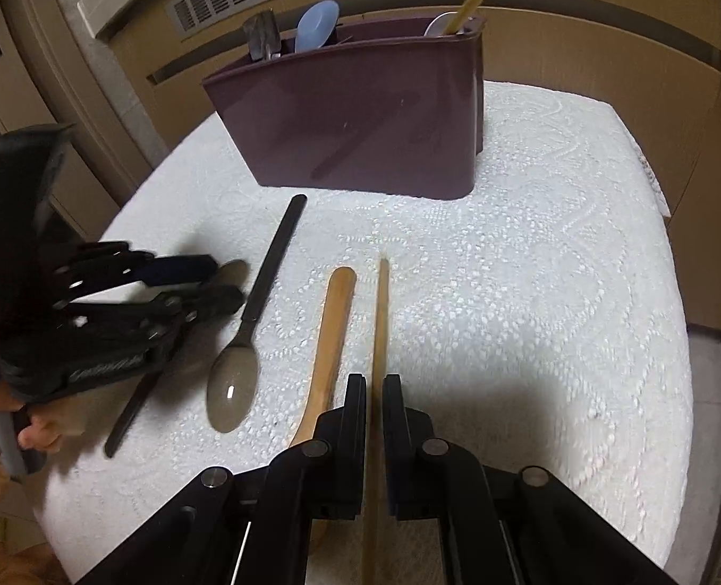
Compute the depth of the spot at pixel x=171, y=79 in camera coordinates. In inches, please. Just the number.
Answer: 16.5
Need depth of the wooden spoon seen at x=332, y=331 from the camera. In inches, please. Just the number.
Answer: 6.2
How far away from the viewer does the wooden stick seen at x=379, y=320 sit (inches)? Just the number.
Answer: 6.2
Could you estimate how far the spot at pixel x=151, y=127 is from the camera (inches)? Just the number.
Answer: 20.6
Is it more than 11 in from the camera to the spot at pixel x=155, y=141?
Answer: yep
Looking at this photo, what's the depth of the spot at pixel x=334, y=307 (inches)? Just the number.
Answer: 6.5
Please determine how far apart the wooden spoon seen at x=332, y=331 and the wooden stick seen at x=379, y=320 are. In inches, please. Just the number.
Answer: 0.9
